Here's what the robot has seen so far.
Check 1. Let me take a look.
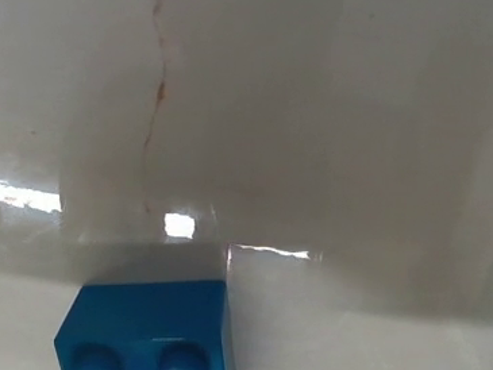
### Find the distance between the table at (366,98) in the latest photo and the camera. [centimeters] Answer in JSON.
{"estimate_cm": 9.5}

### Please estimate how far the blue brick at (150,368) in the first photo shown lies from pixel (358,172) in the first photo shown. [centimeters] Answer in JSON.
{"estimate_cm": 5.2}

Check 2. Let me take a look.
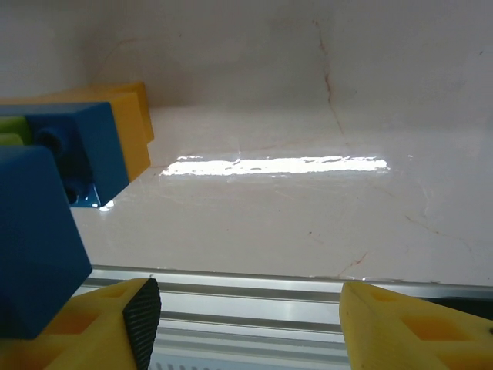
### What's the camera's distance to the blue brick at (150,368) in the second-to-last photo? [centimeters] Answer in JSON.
{"estimate_cm": 9.4}

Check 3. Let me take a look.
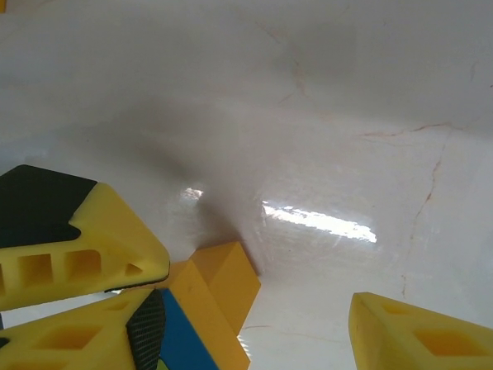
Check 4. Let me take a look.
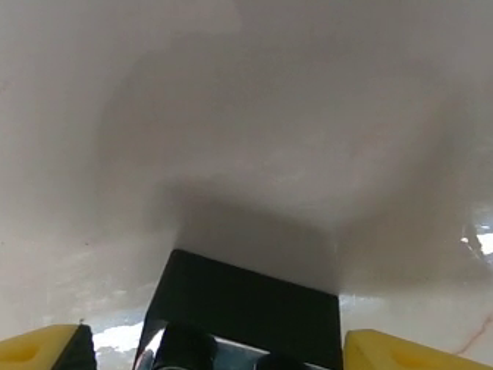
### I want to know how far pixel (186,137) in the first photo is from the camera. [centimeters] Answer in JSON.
{"estimate_cm": 9.8}

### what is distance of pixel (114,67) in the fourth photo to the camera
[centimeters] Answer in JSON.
{"estimate_cm": 9.1}

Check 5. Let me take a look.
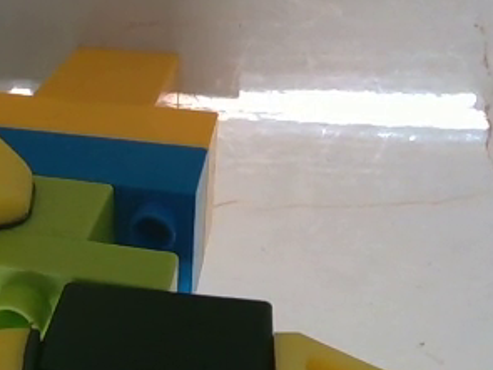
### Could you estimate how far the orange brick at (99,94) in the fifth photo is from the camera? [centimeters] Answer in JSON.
{"estimate_cm": 16.2}

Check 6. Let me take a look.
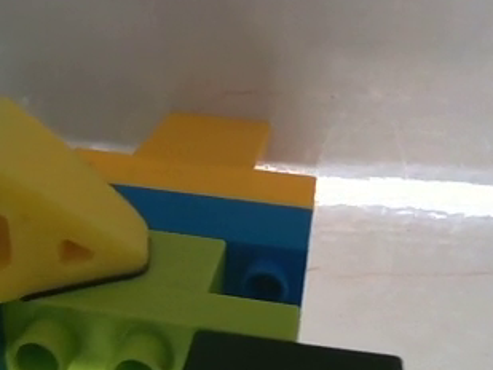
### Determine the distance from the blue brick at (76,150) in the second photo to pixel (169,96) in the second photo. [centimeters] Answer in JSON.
{"estimate_cm": 6.9}

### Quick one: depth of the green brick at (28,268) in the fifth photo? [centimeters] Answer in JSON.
{"estimate_cm": 9.9}

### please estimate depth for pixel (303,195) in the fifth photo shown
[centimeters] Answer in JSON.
{"estimate_cm": 21.2}

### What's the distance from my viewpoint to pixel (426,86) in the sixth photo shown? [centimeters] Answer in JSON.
{"estimate_cm": 18.0}

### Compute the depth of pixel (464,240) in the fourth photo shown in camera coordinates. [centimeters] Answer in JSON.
{"estimate_cm": 9.8}

